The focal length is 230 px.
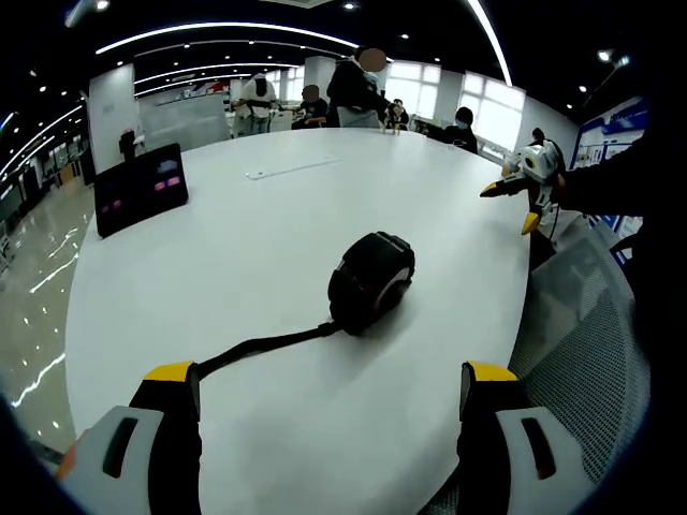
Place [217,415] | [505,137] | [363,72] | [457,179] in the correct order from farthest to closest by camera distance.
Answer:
[505,137] > [363,72] > [457,179] > [217,415]

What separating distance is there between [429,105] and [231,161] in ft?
18.238

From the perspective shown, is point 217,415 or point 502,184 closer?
point 217,415

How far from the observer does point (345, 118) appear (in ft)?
4.413

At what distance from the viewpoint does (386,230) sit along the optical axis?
36.8 cm

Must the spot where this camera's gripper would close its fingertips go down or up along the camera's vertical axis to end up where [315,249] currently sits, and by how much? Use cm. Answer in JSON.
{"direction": "up", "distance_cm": 7.6}

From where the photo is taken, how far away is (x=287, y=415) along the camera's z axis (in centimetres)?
14.7

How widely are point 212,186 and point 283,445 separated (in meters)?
0.528

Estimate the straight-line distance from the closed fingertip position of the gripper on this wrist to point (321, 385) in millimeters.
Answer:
74

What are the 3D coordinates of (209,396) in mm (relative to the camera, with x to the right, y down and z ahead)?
(-110, 114, 145)

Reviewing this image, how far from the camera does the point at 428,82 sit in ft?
12.614

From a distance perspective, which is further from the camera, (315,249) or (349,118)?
(349,118)

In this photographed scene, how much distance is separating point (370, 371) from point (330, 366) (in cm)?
3.7

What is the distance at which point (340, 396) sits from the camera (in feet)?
0.542

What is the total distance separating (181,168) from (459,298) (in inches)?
22.04

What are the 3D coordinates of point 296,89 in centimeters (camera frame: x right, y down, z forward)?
(-123.7, -504.6, 515.6)

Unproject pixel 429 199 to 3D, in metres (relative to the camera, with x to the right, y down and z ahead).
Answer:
(0.220, -0.154, 0.506)

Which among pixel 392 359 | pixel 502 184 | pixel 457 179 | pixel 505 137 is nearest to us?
pixel 392 359

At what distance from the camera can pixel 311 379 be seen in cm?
17.5

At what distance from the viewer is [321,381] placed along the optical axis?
174mm

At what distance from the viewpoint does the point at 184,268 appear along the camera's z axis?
0.828 feet

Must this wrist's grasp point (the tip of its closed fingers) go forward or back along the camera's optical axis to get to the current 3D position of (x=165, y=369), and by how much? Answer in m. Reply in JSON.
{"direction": "back", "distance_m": 0.042}

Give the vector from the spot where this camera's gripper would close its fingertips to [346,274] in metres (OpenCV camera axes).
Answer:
(0.002, -0.049, 0.065)

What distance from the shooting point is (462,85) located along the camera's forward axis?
3360 mm

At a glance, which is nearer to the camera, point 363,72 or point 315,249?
point 315,249

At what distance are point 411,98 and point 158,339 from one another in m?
6.285

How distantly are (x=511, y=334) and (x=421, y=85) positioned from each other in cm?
610.3
